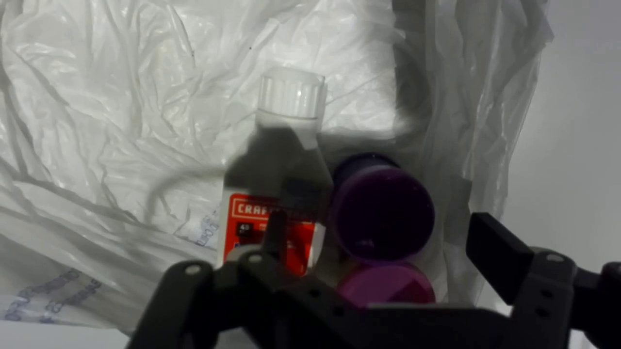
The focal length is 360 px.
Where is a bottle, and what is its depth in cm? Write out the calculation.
Pixel: (277, 177)
Endpoints: (230, 162), (330, 176)
Size in the image = √((330 - 230)² + (176 - 162)²) = 101 px
Physical size ≈ 5.8 cm
Distance from the camera = focal length · physical size / size in the image = 360 · 5.8 / 101 = 20.7 cm
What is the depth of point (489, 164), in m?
0.167
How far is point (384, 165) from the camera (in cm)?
18.1
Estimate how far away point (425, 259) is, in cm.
20.5
